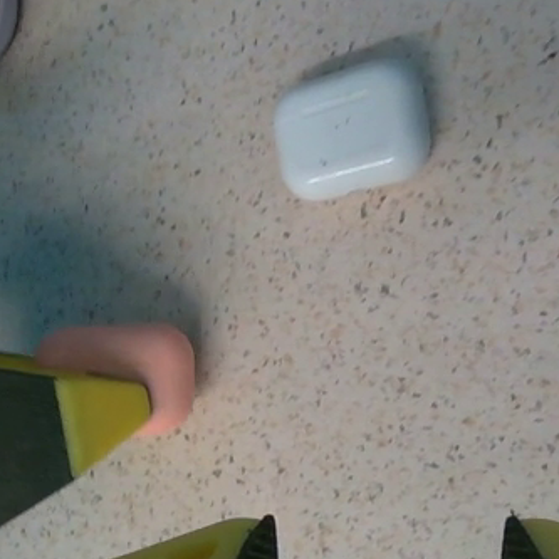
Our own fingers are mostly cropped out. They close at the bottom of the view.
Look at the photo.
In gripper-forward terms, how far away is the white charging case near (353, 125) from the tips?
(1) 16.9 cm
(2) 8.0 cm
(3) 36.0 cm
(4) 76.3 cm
(1) 16.9 cm
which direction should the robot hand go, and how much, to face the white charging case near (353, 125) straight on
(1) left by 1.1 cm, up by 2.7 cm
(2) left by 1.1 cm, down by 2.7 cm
(1) left by 1.1 cm, up by 2.7 cm
